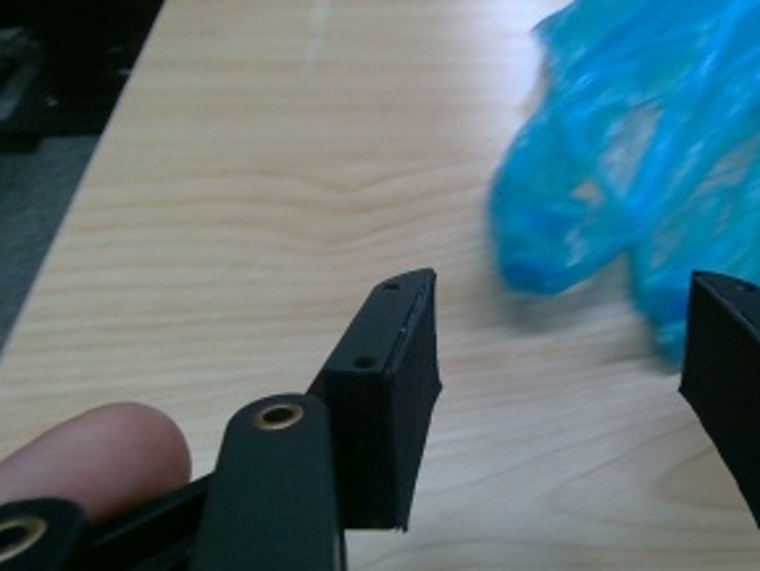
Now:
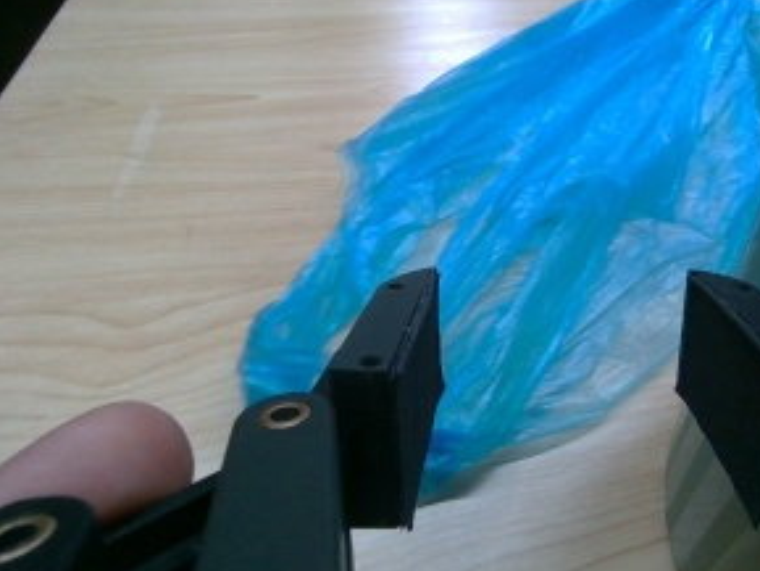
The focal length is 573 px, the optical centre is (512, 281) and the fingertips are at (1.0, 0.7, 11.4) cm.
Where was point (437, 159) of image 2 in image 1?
[633, 44]
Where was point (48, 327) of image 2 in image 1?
[268, 188]
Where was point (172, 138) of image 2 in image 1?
[347, 21]
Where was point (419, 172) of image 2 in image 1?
[617, 55]
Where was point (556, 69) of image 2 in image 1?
out of view
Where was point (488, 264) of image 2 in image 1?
[704, 149]
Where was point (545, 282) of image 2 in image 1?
out of view
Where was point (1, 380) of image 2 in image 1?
[235, 232]
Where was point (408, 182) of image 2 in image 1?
[607, 65]
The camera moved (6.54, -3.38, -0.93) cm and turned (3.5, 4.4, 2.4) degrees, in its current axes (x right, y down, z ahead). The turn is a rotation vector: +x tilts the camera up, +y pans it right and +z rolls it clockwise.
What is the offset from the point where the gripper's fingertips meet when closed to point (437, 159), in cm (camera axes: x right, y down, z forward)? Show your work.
In image 1: (633, 44)
Lens distortion: small
With the camera's turn undone = (633, 44) rotated by (-3.5, -4.4, -2.4) degrees = (577, 83)
Parallax in x = 577 - 437 = 140 px
Pixels from centre = 577 - 512 = 65 px
Depth = (focal length * move right - pixels from centre * move ahead) / parallax = (573 * 6.54 - 65 * (-0.93)) / 140 = (3747.42 - (-60.45)) / 140 = 3807.87 / 140 = 27.2 cm
Right of the camera = (x - centre x) * depth / focal length = (437 - 512) * 27.2 / 573 = -3.6 cm
Down from the camera = (y - centre y) * depth / focal length = (159 - 281) * 27.2 / 573 = -5.8 cm
Offset = (right, down, depth) - fingertips = (-3.6, -5.8, 27.2) - (1.0, 0.7, 11.4) = (-4.6, -6.5, 15.8) cm
If I closed now, would that point be between the fingertips? no
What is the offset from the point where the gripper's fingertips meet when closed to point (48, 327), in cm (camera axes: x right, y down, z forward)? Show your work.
In image 1: (268, 188)
Lens distortion: small
With the camera's turn undone = (268, 188) rotated by (-3.5, -4.4, -2.4) degrees = (213, 232)
Parallax in x = 213 - 48 = 165 px
Pixels from centre = 213 - 512 = -299 px
Depth = (focal length * move right - pixels from centre * move ahead) / parallax = (573 * 6.54 - (-299) * (-0.93)) / 165 = (3747.42 - 278.07) / 165 = 3469.35 / 165 = 21.0 cm
Right of the camera: about -17.2 cm
Down from the camera: about 1.7 cm
Offset = (right, down, depth) - fingertips = (-17.2, 1.7, 21.0) - (1.0, 0.7, 11.4) = (-18.2, 1.0, 9.6) cm
If I closed now, would that point be between the fingertips? no
